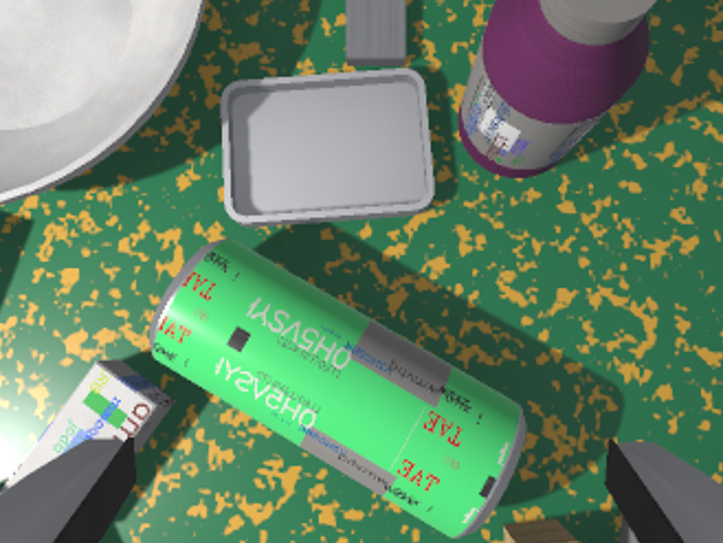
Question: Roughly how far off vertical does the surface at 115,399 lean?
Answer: Roughly 90 deg.

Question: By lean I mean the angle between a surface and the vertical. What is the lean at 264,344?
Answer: Roughly 89 deg.

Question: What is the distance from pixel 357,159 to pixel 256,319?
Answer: Roughly 9.2 centimetres.

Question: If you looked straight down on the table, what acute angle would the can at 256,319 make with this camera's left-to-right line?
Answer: Roughly 30 deg.

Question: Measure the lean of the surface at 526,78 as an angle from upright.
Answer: Roughly 28 deg.

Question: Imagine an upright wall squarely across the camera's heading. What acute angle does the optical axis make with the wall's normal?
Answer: Roughly 84 deg.

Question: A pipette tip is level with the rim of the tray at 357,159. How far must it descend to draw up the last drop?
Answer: Roughly 0.9 centimetres.

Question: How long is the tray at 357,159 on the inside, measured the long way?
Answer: Roughly 8.2 centimetres.

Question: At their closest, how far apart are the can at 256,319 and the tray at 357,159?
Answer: Roughly 1.2 centimetres.

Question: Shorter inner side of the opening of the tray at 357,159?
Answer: Roughly 5.7 centimetres.

